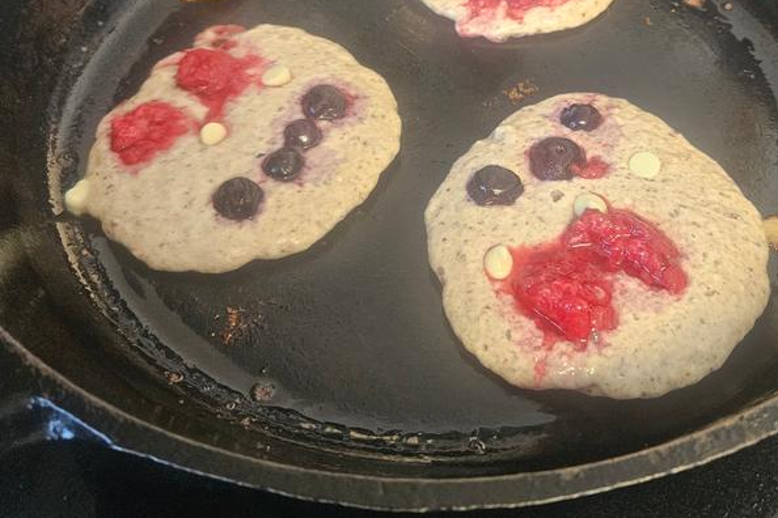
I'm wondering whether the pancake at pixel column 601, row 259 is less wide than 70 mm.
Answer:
no
